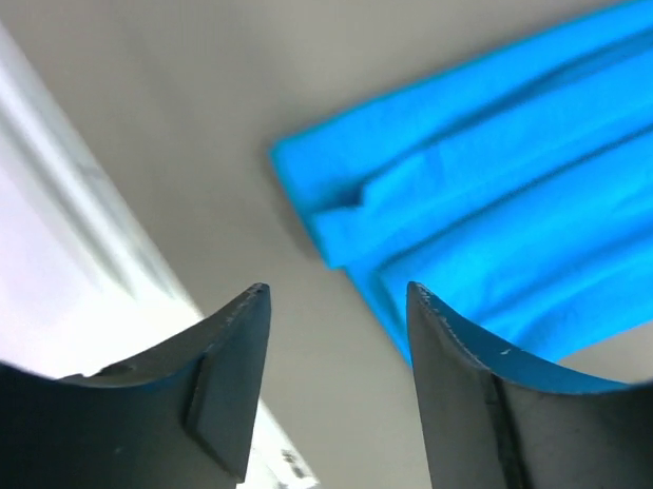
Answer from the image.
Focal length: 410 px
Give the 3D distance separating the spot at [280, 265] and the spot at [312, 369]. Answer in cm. 7.4 cm
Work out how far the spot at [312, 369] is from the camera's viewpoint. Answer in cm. 26.6 cm
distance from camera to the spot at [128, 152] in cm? 22.4 cm
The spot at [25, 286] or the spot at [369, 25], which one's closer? the spot at [369, 25]
